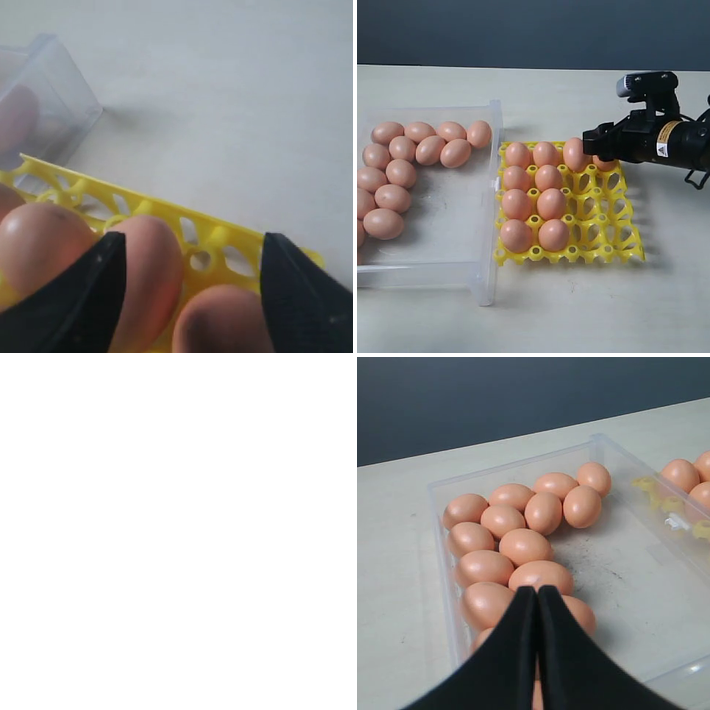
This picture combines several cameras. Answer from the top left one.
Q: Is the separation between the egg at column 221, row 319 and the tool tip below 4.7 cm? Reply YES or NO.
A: YES.
